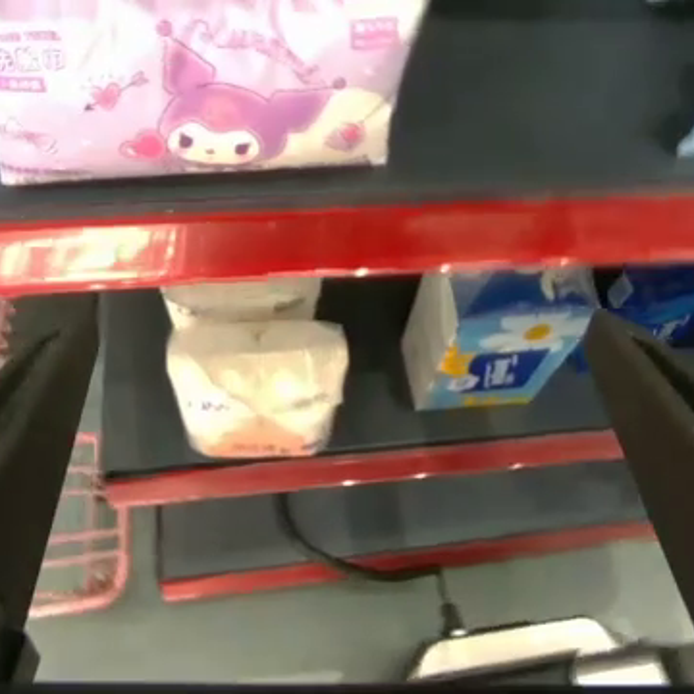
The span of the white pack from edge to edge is 6 in.
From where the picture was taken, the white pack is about 23 in away.
